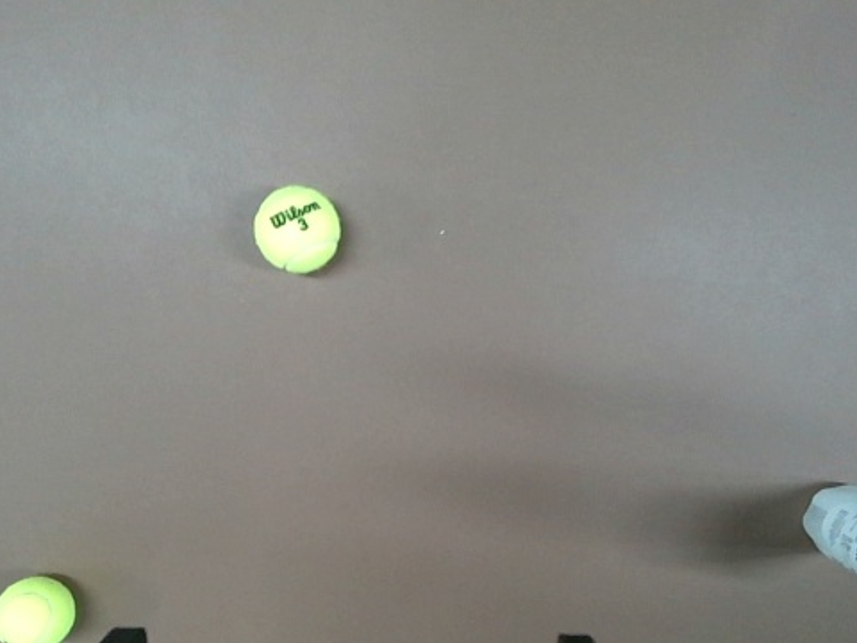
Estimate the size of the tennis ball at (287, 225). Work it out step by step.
True span: about 6.7 cm
Opposite edges: (256, 215), (337, 242)
Span in the image = sqrt((337 - 256)^2 + (242 - 215)^2) = 85 px
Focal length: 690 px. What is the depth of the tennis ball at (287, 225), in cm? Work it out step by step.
Depth = focal length * true span / span in the image = 690 * 6.7 / 85 = 54.4 cm
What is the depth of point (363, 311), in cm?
61.4
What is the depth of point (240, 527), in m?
0.651
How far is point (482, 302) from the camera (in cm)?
61.7
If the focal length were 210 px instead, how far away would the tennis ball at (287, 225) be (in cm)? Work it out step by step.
Depth = focal length * true span / span in the image = 210 * 6.7 / 85 = 16.6 cm
